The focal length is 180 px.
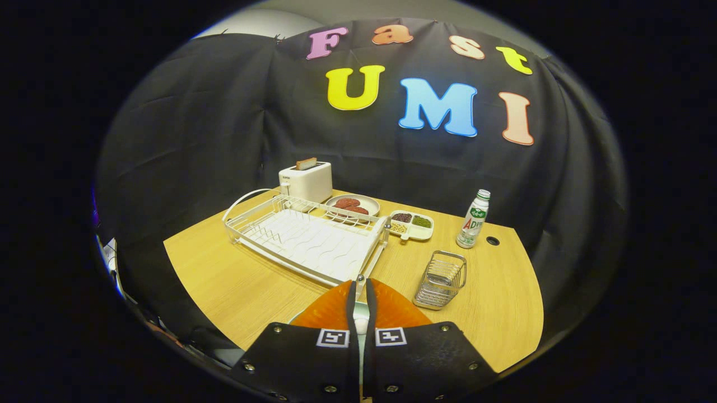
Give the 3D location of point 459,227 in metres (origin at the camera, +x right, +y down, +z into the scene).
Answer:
(0.360, 0.081, 0.622)

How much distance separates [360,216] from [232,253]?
39.5 centimetres

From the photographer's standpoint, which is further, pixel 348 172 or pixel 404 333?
pixel 348 172

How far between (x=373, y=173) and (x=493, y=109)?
67.9 cm

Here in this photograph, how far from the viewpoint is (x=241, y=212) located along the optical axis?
2.084 feet

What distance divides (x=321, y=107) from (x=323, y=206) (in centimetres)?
61.2

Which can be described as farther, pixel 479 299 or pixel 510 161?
pixel 510 161

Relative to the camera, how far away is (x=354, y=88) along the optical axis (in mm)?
681

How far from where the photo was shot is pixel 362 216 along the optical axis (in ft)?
1.695

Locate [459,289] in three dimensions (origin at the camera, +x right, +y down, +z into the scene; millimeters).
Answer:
(164, 158, 255)

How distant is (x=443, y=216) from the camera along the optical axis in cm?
70.3

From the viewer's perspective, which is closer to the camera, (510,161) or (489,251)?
(489,251)

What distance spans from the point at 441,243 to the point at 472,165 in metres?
0.442

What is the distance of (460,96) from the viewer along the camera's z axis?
0.558 metres

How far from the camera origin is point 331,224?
57.0 centimetres

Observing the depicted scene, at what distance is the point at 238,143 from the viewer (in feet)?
2.458

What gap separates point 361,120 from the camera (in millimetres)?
752

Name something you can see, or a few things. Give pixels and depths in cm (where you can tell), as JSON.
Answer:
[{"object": "wire basket", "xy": [441, 280]}, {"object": "divided tray", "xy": [411, 224], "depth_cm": 59.4}, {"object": "toaster", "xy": [306, 179], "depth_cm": 59.7}, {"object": "white wire dish rack", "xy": [307, 242]}, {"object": "tabletop", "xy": [236, 280], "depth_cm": 31.6}, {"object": "bottle", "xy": [474, 219], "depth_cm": 45.2}]
